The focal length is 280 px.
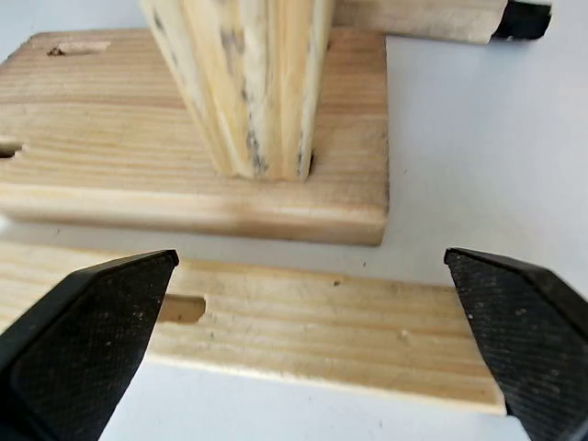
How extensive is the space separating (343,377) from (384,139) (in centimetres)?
9.7

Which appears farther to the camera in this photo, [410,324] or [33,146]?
[33,146]

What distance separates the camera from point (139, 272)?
0.256ft

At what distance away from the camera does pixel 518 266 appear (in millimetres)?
68

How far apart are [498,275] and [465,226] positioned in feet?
0.188

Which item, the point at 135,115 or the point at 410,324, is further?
the point at 135,115

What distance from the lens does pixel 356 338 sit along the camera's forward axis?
0.091 metres

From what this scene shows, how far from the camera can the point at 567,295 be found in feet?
0.190

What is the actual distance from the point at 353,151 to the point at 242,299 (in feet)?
0.251

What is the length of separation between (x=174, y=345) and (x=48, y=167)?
0.363ft

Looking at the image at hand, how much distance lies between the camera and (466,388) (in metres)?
0.082

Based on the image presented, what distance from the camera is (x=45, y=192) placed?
0.126 metres

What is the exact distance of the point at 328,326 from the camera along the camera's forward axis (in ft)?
0.307

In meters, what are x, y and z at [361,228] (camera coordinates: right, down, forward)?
(0.024, -0.004, 0.111)

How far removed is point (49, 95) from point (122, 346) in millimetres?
173

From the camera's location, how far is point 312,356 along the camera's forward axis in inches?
3.52

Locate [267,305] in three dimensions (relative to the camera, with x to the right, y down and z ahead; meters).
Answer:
(-0.012, 0.024, 0.098)

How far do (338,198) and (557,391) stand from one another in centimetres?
8.0

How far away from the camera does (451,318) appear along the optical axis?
0.092 metres

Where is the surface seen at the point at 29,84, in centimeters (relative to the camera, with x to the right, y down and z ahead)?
(-16.6, -9.4, 16.7)
